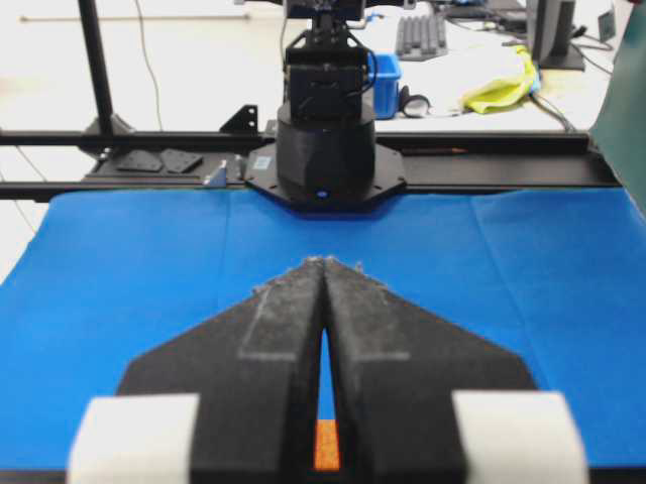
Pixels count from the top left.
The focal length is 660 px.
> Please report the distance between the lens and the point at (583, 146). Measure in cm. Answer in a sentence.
The depth of the point at (583, 146) is 85.6 cm.
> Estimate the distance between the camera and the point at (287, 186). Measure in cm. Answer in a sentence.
The distance between the lens and the point at (287, 186) is 72.6 cm.
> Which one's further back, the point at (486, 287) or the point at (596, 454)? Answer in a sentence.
Of the point at (486, 287) and the point at (596, 454), the more remote from the camera is the point at (486, 287).
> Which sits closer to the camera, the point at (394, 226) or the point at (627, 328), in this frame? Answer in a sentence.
Of the point at (394, 226) and the point at (627, 328), the shallower in depth is the point at (627, 328).
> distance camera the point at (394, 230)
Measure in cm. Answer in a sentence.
The camera is separated from the point at (394, 230) by 68.0 cm.
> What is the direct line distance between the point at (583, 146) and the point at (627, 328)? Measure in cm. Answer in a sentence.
The straight-line distance between the point at (583, 146) and the point at (627, 328) is 38.5 cm.
